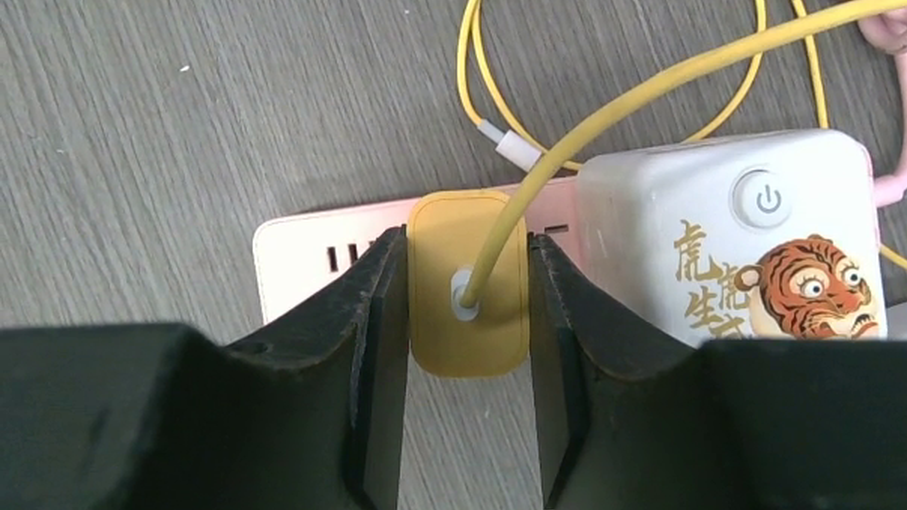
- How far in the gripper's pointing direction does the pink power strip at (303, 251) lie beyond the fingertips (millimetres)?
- Around 14 mm forward.
